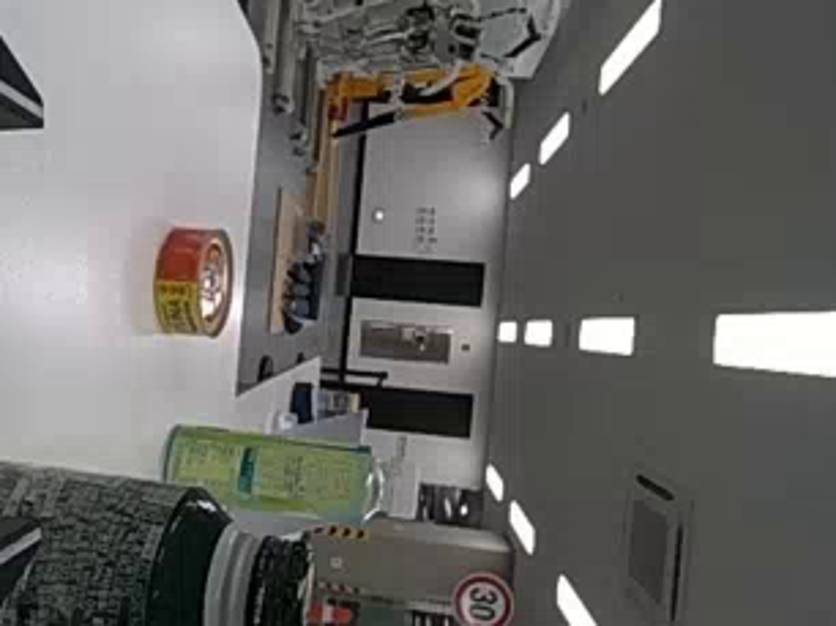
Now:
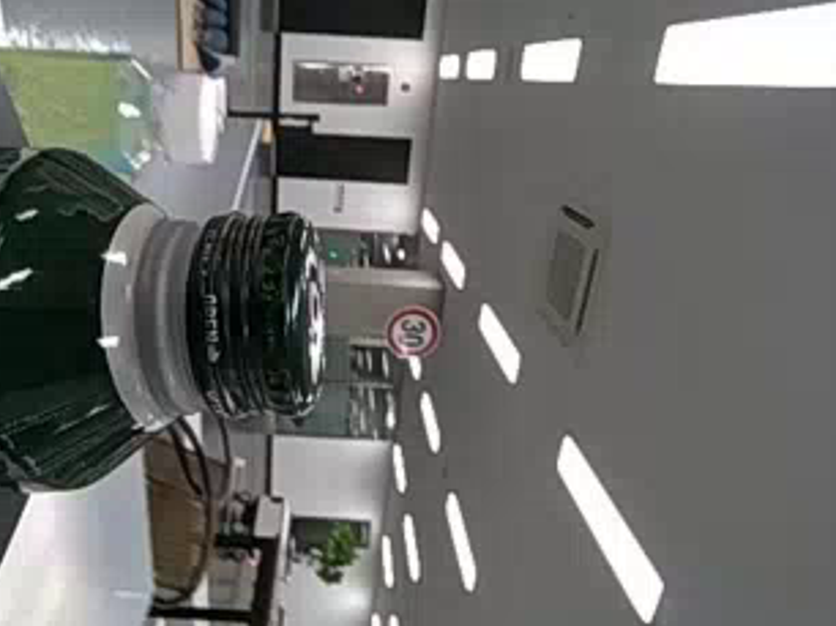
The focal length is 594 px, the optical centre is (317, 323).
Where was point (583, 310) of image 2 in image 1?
[675, 592]
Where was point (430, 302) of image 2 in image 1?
[498, 567]
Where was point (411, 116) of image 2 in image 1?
[472, 373]
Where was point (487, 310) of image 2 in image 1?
[564, 582]
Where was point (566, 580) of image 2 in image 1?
out of view
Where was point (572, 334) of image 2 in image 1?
[666, 619]
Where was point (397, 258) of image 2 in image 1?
[459, 514]
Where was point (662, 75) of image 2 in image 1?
[721, 357]
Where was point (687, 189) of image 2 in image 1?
[768, 469]
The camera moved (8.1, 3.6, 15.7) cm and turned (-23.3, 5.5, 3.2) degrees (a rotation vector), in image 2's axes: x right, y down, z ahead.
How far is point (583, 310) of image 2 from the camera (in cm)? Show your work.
Match in image 1: (675, 592)
Lens distortion: small
Without the rotation = (675, 592) rotated by (23.3, -5.5, -3.2) degrees = (582, 312)
Shift in y = 312 - 310 = 2 px, too small to triangulate
Depth ~ 384.2 cm
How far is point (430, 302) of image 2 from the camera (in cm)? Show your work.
Match in image 1: (498, 567)
Lens distortion: small
Without the rotation = (498, 567) rotated by (23.3, -5.5, -3.2) degrees = (432, 303)
Shift in x = 432 - 430 = 2 px, too small to triangulate
Depth ~ 841.3 cm
